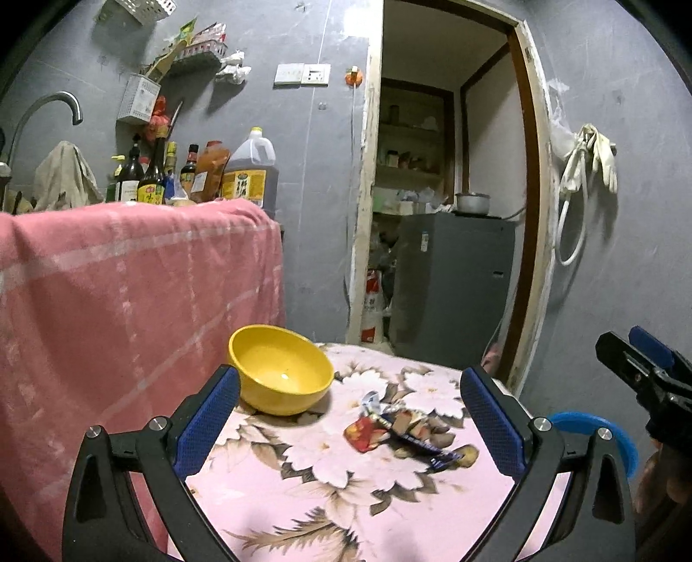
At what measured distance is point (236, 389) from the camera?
100mm

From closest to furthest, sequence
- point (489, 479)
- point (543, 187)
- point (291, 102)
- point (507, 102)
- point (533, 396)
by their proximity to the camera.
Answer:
point (489, 479) → point (291, 102) → point (543, 187) → point (533, 396) → point (507, 102)

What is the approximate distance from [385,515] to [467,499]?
0.092m

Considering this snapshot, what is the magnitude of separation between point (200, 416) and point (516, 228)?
1.472 m

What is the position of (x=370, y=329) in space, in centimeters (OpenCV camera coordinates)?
(14.8, 24.8, 173.0)

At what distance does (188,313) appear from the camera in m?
0.231

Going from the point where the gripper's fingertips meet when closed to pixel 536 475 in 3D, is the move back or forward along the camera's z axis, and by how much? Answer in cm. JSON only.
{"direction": "back", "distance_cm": 8.9}

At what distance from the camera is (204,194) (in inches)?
21.72

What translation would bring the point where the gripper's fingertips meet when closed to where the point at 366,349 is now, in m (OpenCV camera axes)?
(0.035, 0.073, 0.349)

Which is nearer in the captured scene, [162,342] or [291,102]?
[162,342]

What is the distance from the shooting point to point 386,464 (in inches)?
9.65

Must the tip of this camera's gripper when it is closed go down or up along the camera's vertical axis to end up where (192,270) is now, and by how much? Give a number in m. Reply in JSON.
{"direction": "up", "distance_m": 0.056}

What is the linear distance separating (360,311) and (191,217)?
0.620 meters

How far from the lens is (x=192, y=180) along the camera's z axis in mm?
587

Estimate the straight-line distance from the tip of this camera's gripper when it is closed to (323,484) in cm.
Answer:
16.7

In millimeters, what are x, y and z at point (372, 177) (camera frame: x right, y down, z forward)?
(73, -329, 717)

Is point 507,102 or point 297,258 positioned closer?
point 297,258

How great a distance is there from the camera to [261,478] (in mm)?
192

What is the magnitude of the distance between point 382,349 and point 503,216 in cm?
110.3

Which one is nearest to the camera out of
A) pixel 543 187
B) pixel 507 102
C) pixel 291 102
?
pixel 291 102

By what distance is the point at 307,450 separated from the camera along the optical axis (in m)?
0.247

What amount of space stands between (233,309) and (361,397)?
22.1 centimetres

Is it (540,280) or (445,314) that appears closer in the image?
(540,280)

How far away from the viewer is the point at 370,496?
7.61 inches

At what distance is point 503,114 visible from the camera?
3.706 feet

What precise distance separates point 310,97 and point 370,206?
39.4cm

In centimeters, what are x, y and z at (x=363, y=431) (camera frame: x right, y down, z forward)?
(1.8, 15.4, 26.4)
